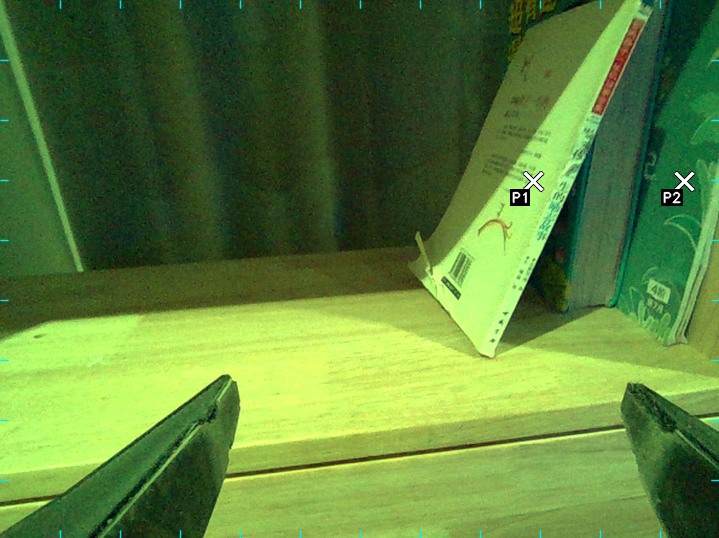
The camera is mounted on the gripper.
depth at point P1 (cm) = 28
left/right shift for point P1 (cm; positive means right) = 8
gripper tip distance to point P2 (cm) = 25
